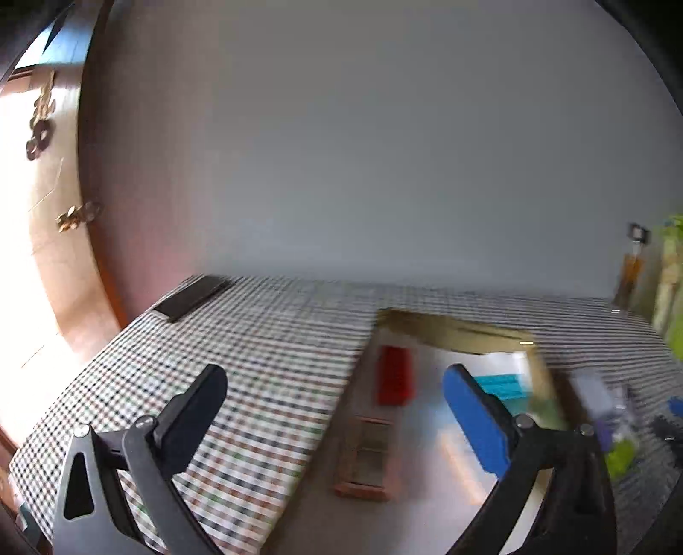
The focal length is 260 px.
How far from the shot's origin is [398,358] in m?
0.25

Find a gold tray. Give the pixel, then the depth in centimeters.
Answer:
(453, 329), 28.2 centimeters

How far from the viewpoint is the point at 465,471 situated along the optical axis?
0.16m

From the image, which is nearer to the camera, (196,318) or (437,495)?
(437,495)

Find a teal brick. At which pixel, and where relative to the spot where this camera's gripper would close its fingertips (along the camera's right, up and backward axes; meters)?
(502, 384), offset (0.153, -0.050, -0.060)

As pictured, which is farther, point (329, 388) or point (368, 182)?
point (368, 182)

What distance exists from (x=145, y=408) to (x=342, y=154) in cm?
45.9

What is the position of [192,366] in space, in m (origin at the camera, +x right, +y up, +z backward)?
(-0.175, -0.092, -0.278)

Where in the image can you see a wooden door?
(43, 214)

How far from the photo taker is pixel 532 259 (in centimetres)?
39.7

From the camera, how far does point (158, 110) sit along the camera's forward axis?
0.39 metres

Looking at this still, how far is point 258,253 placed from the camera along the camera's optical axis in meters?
0.51

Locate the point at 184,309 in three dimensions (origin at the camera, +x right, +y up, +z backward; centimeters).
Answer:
(-25.3, -3.0, -38.9)

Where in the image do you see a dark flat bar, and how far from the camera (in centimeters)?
[192,297], 42.6 centimeters

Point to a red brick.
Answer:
(395, 380)

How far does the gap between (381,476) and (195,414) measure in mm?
143

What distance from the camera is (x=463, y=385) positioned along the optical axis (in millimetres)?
87

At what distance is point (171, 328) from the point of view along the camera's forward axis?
0.35 metres

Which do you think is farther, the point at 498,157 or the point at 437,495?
the point at 498,157

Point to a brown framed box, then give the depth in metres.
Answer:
(367, 459), 0.164 metres

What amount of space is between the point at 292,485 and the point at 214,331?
24.9cm

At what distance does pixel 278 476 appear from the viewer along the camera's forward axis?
6.59 inches

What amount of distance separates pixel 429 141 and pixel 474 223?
0.16m
